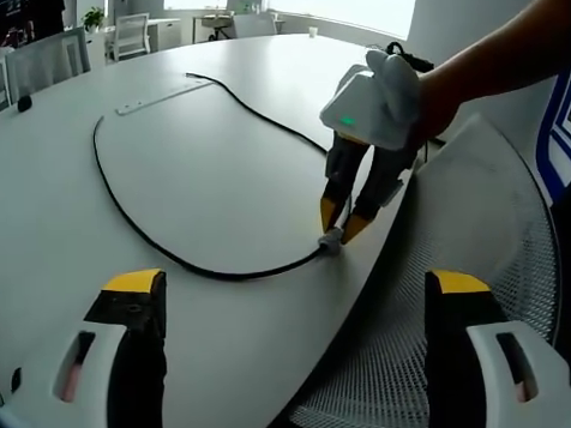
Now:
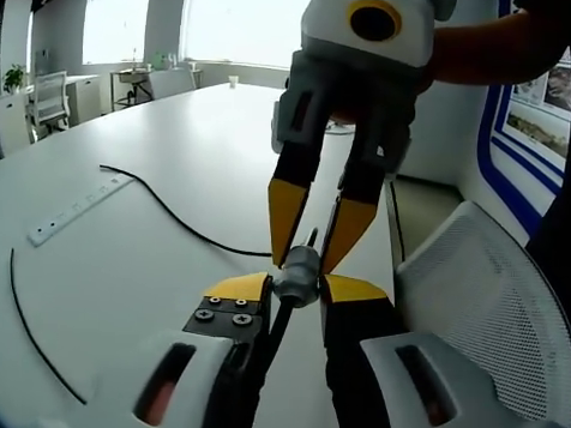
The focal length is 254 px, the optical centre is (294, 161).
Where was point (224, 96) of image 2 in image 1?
[304, 42]
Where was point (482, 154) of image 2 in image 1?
[541, 146]
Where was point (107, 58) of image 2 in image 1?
[189, 4]
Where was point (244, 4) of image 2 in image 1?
out of view
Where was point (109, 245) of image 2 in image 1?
[187, 116]
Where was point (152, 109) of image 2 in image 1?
[234, 44]
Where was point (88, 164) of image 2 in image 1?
[172, 72]
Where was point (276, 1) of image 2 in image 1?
out of view
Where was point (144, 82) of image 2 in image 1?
[226, 27]
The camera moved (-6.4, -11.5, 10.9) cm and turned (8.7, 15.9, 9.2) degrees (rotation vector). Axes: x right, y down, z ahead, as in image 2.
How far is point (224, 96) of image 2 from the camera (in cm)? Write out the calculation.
Match in image 1: (304, 42)
Lens distortion: too large to triangulate
Estimated depth ≈ 151.5 cm
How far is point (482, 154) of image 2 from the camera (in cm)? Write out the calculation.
Match in image 1: (541, 146)
Lens distortion: too large to triangulate
Estimated depth ≈ 181.0 cm
